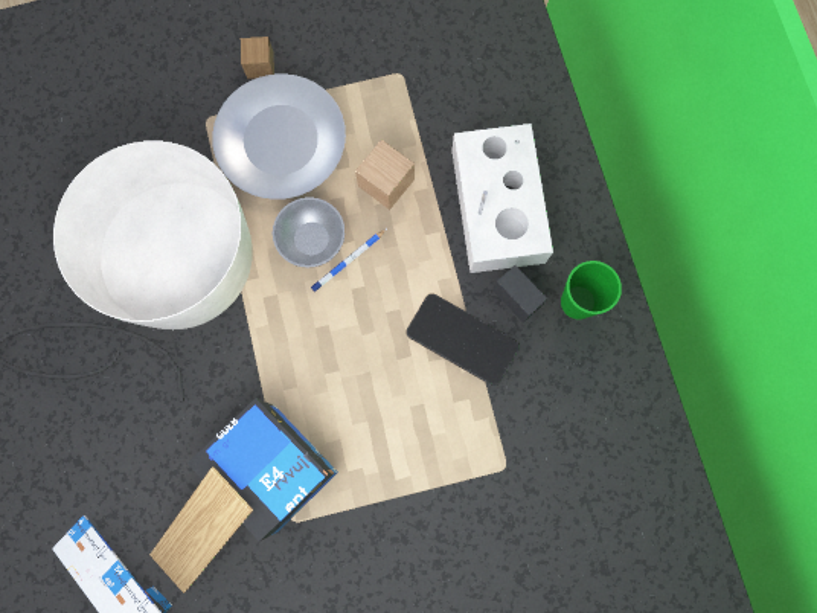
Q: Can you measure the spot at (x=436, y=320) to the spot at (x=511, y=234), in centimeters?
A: 15.3 cm.
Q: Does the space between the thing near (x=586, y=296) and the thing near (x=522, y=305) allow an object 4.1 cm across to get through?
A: No.
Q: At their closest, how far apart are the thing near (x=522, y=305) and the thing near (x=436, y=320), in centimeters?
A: 2.6 cm.
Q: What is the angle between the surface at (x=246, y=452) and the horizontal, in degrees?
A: 0 deg.
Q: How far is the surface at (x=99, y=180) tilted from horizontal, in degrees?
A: 85 deg.
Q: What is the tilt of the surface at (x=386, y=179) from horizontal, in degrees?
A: 1 deg.
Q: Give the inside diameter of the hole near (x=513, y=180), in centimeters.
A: 2.7 cm.
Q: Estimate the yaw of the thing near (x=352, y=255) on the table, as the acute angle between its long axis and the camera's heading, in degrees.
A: 50 deg.
